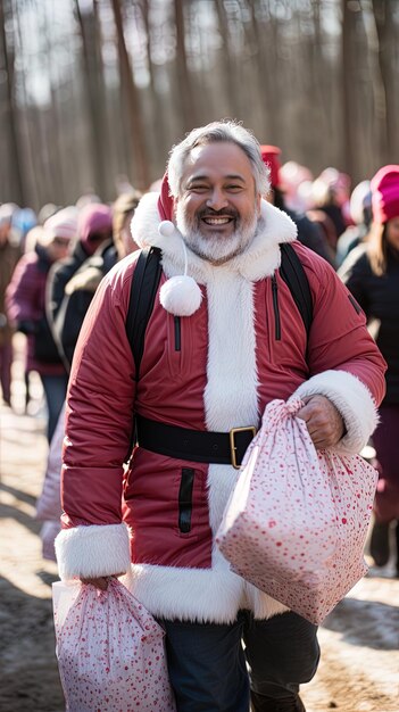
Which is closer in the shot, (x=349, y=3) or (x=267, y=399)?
(x=267, y=399)

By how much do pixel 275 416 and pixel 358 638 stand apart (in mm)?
2665

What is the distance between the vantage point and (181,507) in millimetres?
3398

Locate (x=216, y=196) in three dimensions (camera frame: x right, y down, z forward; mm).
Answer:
(49, -462, 3416)

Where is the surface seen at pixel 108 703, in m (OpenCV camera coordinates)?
(-0.26, 1.00, 3.40)

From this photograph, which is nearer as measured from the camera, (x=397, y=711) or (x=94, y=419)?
(x=94, y=419)

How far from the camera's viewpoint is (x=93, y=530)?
11.1 feet

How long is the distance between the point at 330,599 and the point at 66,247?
6.13 metres

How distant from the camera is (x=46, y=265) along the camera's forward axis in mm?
9258

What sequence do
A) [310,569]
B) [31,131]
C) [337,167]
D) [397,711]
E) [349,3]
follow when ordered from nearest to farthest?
[310,569]
[397,711]
[349,3]
[337,167]
[31,131]

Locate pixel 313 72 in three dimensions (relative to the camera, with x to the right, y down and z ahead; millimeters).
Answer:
(3915, -9768, 40688)

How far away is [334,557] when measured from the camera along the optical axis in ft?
10.6

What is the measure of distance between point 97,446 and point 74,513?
0.69 feet

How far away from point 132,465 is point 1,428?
879 centimetres

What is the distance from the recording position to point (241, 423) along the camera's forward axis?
3.39m

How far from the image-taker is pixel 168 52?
132ft

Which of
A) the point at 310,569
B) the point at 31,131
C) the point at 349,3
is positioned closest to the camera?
the point at 310,569

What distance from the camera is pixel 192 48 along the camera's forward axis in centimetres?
4850

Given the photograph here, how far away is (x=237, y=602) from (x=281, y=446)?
21.1 inches

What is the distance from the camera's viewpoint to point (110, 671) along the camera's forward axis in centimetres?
336

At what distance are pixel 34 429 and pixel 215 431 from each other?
8.83 metres

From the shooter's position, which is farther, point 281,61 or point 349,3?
point 281,61

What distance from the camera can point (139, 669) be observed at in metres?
3.38
